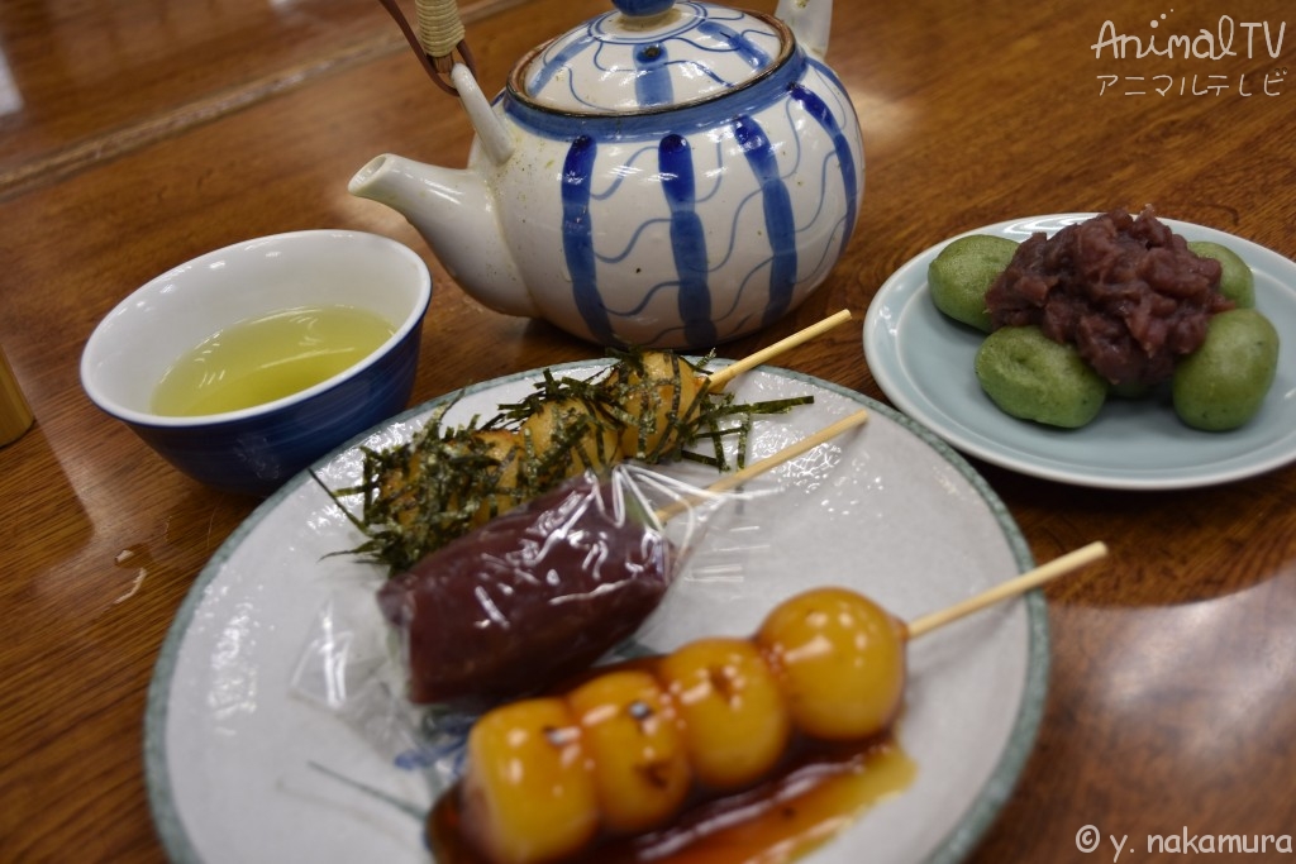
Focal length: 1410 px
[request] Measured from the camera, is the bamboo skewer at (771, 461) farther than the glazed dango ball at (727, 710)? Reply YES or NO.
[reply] YES.
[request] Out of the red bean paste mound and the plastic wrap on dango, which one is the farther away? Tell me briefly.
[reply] The farther one is the red bean paste mound.
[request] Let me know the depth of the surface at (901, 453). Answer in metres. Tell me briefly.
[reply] It's about 0.395 metres away.
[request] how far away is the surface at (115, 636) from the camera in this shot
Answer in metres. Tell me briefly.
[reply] About 0.409 metres from the camera.
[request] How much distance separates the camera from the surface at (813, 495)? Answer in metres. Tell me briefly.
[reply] 0.401 metres, roughly.
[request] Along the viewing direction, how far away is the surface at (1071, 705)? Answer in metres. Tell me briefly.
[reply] Roughly 0.356 metres from the viewpoint.
